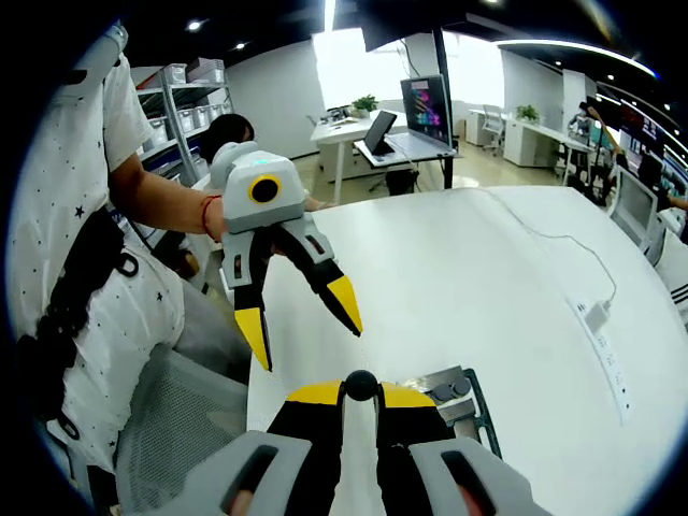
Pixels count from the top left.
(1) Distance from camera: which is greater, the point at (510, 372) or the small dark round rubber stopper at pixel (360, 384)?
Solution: the point at (510, 372)
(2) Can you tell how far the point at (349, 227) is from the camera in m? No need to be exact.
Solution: 0.54 meters
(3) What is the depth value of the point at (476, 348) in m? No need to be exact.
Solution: 0.28 meters
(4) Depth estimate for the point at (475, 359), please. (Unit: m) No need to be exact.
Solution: 0.27 meters
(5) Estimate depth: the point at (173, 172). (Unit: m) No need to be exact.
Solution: 1.51 meters
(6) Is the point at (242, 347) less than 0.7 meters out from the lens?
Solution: yep
